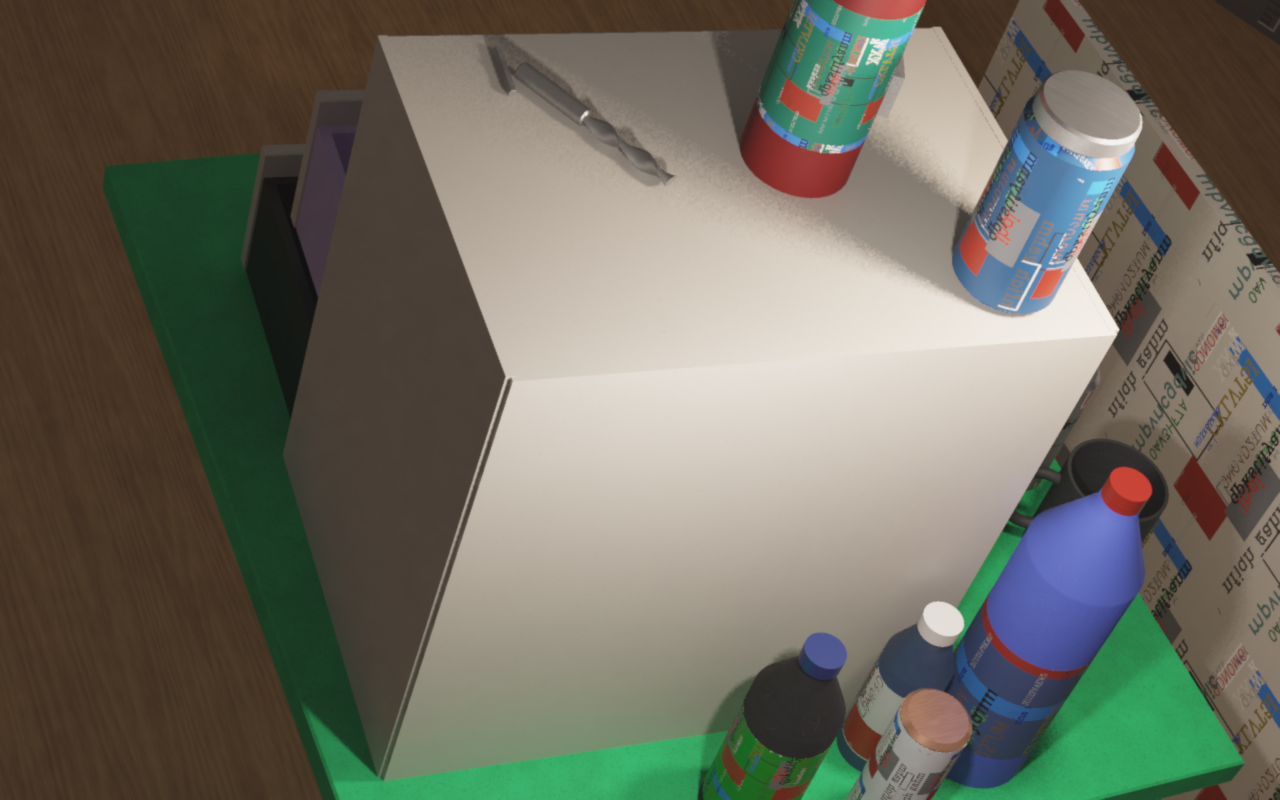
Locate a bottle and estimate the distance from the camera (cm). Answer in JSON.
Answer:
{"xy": [782, 727], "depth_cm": 159.4}

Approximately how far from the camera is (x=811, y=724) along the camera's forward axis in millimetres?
1592

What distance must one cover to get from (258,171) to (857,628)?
1.964ft

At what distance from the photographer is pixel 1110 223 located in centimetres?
222.4

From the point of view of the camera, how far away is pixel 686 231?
4.846ft

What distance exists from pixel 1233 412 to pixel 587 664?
761 mm

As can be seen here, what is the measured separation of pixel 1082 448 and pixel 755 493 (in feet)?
1.600

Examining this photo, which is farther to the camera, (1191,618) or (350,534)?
(1191,618)

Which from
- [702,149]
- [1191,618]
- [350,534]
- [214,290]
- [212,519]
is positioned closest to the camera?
[702,149]

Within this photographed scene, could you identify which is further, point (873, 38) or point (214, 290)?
point (214, 290)

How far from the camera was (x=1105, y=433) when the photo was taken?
2.272 meters

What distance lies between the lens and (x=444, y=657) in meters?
1.555

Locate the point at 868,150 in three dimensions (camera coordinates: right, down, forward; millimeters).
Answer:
(153, -167, 1578)

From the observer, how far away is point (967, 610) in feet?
6.239

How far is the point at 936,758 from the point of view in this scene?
163.7 cm

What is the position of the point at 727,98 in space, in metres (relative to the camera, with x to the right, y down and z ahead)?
(0.058, -0.202, 1.576)

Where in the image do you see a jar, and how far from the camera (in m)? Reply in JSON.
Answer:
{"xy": [1047, 191], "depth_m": 1.423}

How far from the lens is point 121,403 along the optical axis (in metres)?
2.921

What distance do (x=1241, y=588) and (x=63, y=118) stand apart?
181.7cm
